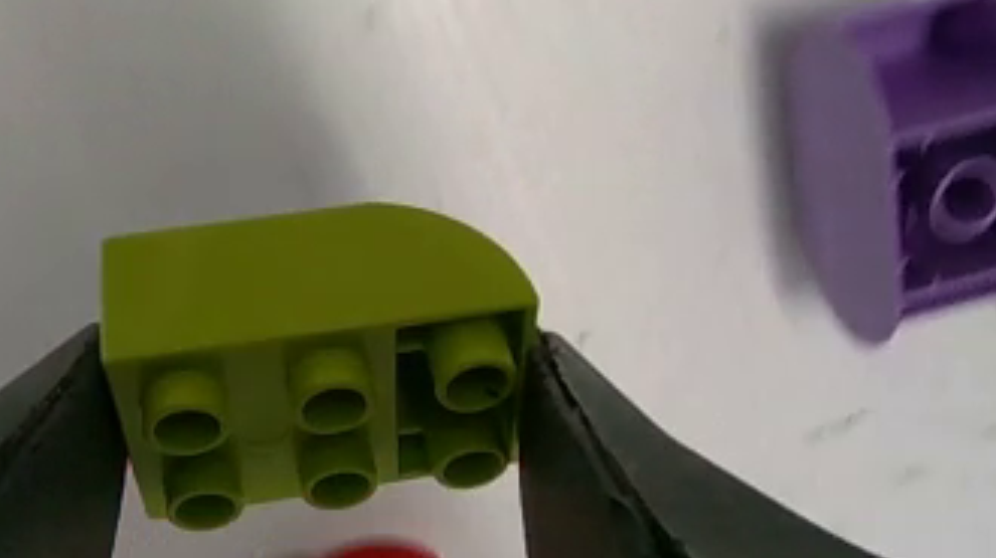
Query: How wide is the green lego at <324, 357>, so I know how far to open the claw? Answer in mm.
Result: Looks like 46 mm.
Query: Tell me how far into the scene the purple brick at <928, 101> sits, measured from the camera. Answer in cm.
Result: It's roughly 20.0 cm from the lens.
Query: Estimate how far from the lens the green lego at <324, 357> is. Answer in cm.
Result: It's roughly 12.7 cm from the lens.
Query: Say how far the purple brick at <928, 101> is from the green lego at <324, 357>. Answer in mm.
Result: Roughly 128 mm.
